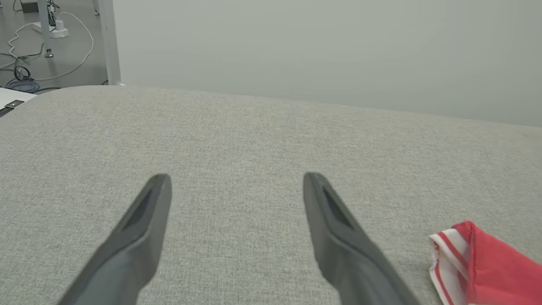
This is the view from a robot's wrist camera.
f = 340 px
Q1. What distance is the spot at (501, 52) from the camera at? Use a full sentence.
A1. The distance from the camera to the spot at (501, 52) comes out to 70.2cm.

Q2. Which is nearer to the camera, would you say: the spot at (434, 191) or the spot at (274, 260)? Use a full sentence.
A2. Of the two, the spot at (434, 191) and the spot at (274, 260), the one nearest the camera is the spot at (274, 260).

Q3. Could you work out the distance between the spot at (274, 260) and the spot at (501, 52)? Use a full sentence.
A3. The 3D distance between the spot at (274, 260) and the spot at (501, 52) comes to 69.0cm.

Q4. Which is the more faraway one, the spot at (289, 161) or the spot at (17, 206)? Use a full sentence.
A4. Given the spot at (289, 161) and the spot at (17, 206), the farther one from the lens is the spot at (289, 161).

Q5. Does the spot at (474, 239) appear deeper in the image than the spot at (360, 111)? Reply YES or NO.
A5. NO

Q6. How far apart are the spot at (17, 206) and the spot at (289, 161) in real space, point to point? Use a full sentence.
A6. Taking depth into account, the spot at (17, 206) and the spot at (289, 161) are 25.1cm apart.

